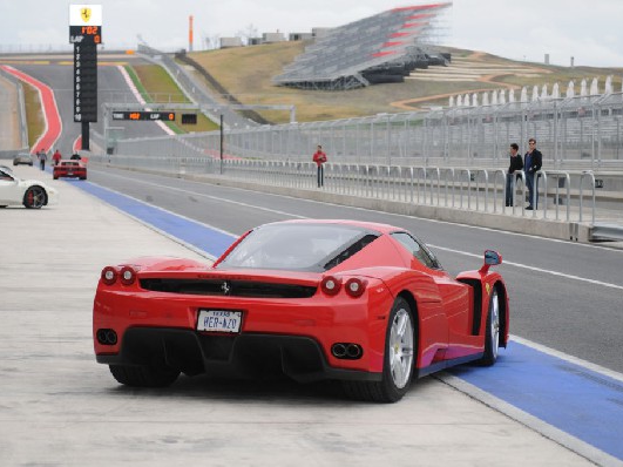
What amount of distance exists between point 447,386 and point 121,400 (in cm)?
231

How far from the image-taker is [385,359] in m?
8.64

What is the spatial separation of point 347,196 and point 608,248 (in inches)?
835

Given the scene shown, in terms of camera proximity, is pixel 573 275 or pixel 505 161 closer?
pixel 573 275

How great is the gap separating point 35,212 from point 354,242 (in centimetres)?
2849

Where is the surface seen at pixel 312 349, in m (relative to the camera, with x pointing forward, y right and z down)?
(8.47, 0.01, 0.68)

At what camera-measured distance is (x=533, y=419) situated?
27.4 feet

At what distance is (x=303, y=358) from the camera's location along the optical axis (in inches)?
336

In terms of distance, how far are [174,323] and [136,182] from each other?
66.9m

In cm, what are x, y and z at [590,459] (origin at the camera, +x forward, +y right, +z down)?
(720, 140, 113)

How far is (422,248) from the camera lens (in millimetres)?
10117

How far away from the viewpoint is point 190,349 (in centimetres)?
873

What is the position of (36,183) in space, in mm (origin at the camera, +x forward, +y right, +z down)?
(39691, -7581, -1377)

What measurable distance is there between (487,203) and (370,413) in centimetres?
2771

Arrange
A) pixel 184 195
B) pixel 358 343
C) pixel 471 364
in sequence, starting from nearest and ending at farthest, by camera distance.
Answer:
1. pixel 358 343
2. pixel 471 364
3. pixel 184 195

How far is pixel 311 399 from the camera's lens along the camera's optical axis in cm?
897

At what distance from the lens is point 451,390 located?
960cm

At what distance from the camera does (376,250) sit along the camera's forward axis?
374 inches

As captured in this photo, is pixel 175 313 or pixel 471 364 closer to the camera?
pixel 175 313

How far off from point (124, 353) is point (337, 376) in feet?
4.54

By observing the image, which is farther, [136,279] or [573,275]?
[573,275]

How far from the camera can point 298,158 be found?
67875mm

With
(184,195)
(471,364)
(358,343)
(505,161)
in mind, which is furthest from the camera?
(184,195)
